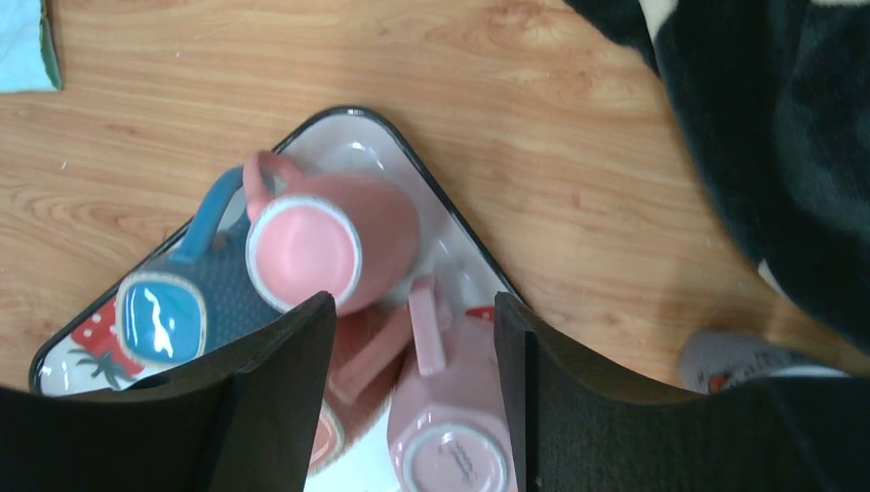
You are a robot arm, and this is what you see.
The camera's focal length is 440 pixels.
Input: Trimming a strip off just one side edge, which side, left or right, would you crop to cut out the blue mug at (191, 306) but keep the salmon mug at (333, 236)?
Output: Left.
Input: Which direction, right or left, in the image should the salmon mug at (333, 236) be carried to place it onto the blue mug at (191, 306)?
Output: Left.
